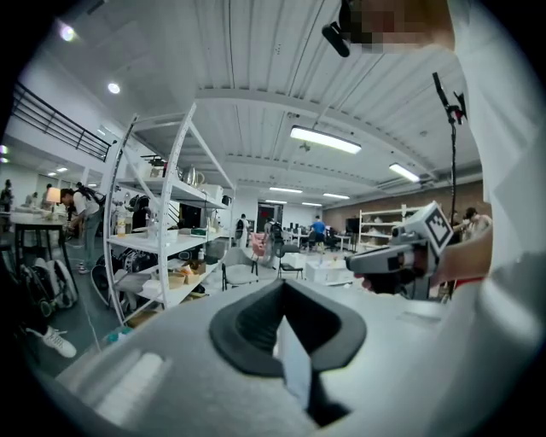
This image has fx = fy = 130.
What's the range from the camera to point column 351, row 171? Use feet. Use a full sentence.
From where the picture was taken, point column 351, row 171 is about 11.2 ft away.
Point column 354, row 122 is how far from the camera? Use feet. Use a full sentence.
Point column 354, row 122 is at a depth of 4.9 ft.
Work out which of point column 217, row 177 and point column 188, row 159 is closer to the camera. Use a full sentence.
Depth-wise, of point column 217, row 177 and point column 188, row 159, the nearer is point column 188, row 159.
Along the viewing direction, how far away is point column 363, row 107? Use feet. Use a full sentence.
The distance from the camera to point column 363, row 107 is 4.2 ft.
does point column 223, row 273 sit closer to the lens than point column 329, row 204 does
Yes.
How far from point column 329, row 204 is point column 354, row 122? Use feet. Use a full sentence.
The segment joining point column 354, row 122 and point column 329, row 204 has a length of 13.1 ft.
